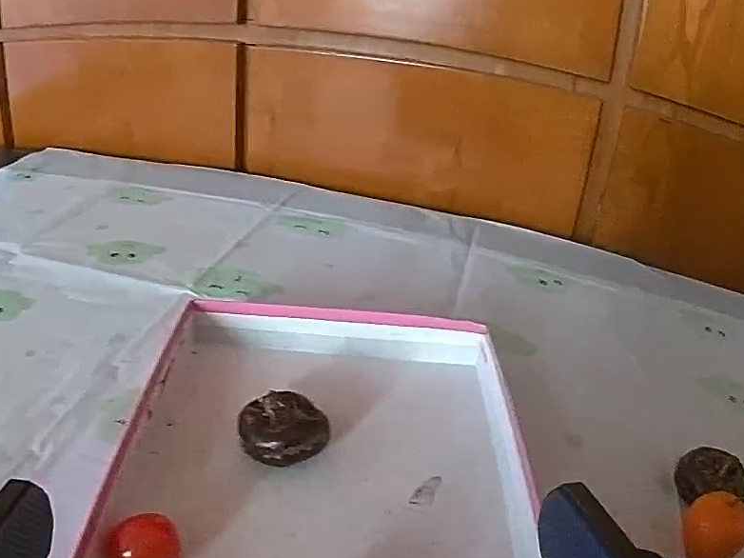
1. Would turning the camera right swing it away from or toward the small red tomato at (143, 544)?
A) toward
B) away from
B) away from
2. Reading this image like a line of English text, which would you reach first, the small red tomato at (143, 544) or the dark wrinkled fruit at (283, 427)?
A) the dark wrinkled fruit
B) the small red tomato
B) the small red tomato
